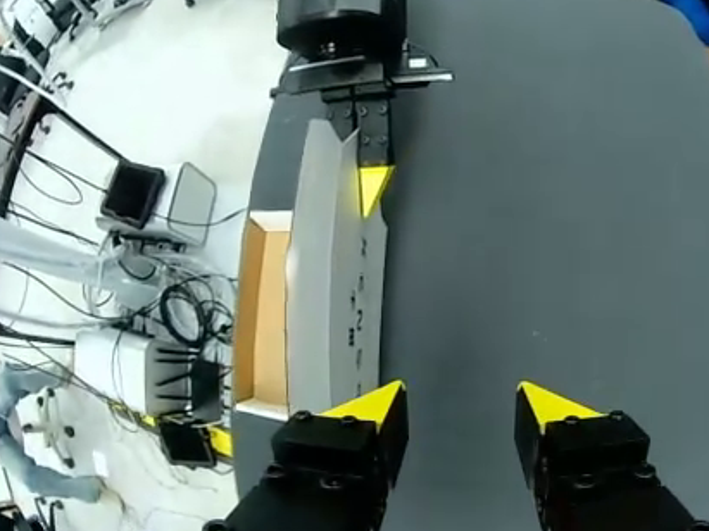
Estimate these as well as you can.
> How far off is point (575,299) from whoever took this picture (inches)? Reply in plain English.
It's about 12.5 inches away.
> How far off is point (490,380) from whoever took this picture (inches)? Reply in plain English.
It's about 12.8 inches away.
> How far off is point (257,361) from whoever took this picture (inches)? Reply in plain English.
It's about 14.9 inches away.
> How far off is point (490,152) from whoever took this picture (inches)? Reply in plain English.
It's about 14.5 inches away.
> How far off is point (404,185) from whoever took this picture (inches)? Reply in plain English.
It's about 15.1 inches away.
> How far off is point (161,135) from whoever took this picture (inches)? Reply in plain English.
It's about 58.6 inches away.
